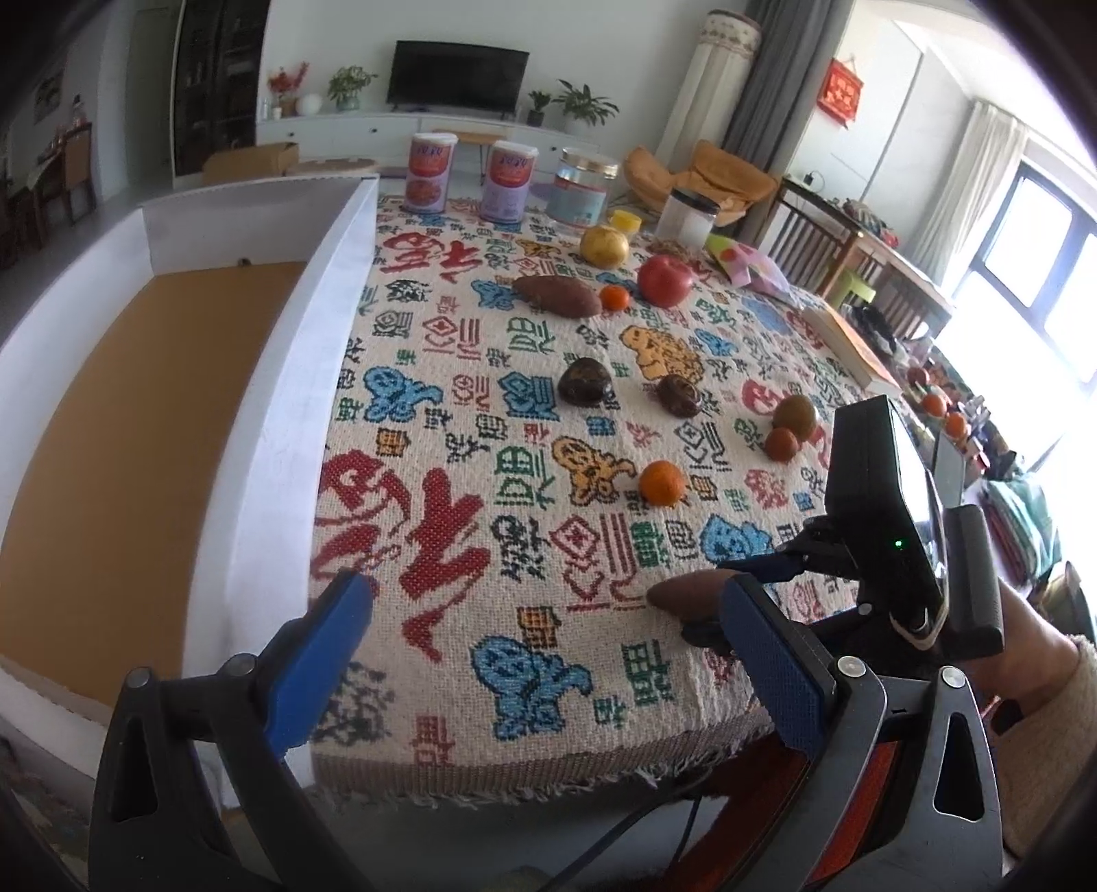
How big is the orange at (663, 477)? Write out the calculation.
Real size ≈ 3.2 cm
Edge pixels: (663, 460), (663, 507)
Size in the image = 507 - 460 = 47 px
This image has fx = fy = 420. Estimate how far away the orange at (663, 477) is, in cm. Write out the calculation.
Depth = focal length × real size / size in the image = 420 × 3.2 / 47 = 28.6 cm
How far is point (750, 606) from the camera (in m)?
0.09
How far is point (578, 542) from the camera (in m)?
0.26
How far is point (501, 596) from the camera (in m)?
0.22
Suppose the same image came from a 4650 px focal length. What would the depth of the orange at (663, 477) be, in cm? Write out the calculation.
Depth = focal length × real size / size in the image = 4650 × 3.2 / 47 = 316.6 cm
